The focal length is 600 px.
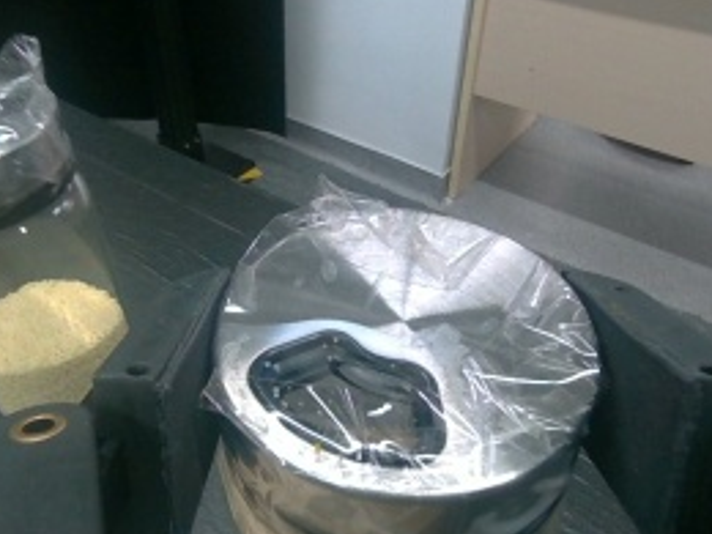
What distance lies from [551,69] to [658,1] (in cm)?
26.8

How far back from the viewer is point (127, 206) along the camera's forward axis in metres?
0.327

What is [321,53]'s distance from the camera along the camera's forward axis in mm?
1762

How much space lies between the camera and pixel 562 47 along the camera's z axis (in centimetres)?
135.3

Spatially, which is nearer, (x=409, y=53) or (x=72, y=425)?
(x=72, y=425)

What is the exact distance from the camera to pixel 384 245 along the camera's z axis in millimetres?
112

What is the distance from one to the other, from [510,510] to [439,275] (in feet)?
0.131

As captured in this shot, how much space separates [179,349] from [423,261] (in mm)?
46

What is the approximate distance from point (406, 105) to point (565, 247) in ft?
1.939

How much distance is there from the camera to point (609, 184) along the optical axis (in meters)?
1.864

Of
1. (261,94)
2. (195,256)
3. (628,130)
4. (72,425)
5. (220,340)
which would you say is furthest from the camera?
(261,94)

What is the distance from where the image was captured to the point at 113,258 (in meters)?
0.294

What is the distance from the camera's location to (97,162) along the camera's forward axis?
0.365m

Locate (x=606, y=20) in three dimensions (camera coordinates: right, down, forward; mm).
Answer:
(522, -515, 1257)

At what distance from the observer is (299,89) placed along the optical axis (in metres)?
1.891

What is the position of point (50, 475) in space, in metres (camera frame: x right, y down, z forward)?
(-0.032, 0.022, 0.061)

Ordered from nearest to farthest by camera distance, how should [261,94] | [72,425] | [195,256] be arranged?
[72,425], [195,256], [261,94]

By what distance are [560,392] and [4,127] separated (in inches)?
5.36

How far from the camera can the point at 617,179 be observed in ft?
6.195

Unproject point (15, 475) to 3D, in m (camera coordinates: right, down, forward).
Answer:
(-0.035, 0.022, 0.060)

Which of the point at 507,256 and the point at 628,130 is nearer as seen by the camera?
the point at 507,256

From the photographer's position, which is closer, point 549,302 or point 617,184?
point 549,302

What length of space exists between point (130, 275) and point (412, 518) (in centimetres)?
24.1
